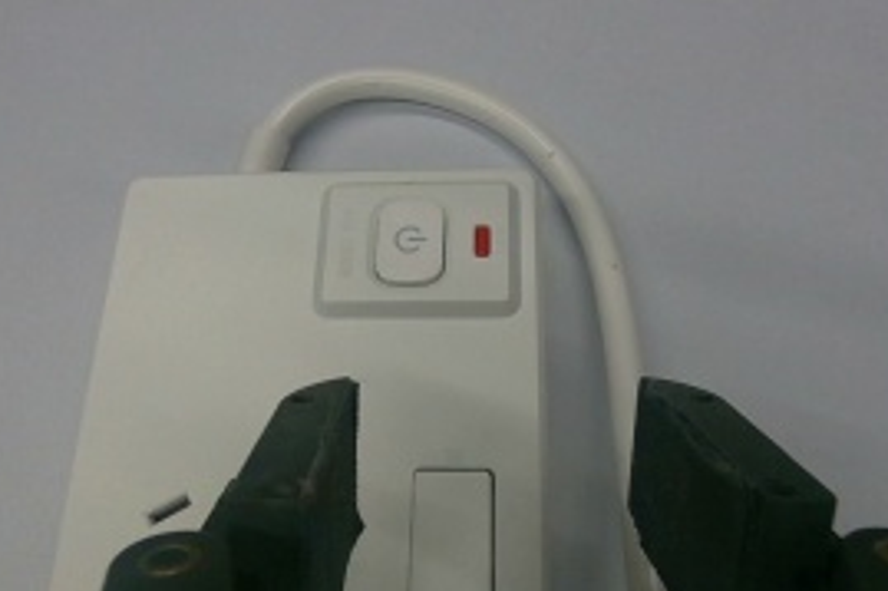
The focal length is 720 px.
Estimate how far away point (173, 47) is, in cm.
19.2
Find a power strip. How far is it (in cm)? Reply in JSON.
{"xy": [298, 278], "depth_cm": 13.9}
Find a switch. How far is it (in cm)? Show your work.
Position in the image: (407, 249)
Edges: (377, 242), (444, 242)
Span in pixels = 444 - 377 = 67 px
True span: about 1.3 cm
Depth = focal length * true span / span in pixels = 720 * 1.3 / 67 = 14.0 cm
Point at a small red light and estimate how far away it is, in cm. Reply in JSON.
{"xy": [480, 229], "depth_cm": 13.8}
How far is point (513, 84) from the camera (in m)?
0.180
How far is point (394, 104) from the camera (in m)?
0.179
